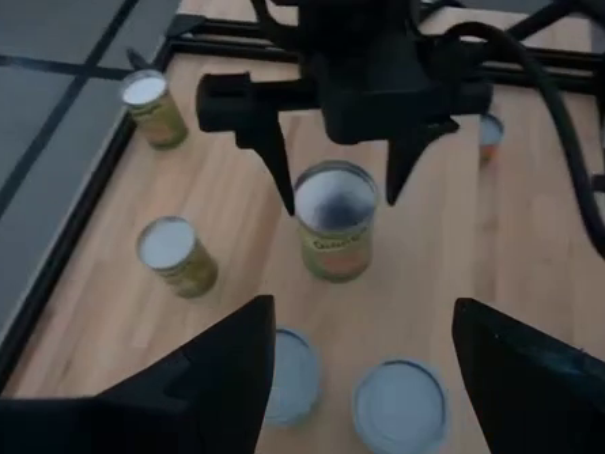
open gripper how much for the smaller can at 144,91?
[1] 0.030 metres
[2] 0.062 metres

[2] 0.062 metres

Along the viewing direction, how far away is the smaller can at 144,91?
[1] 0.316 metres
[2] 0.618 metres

[2] 0.618 metres

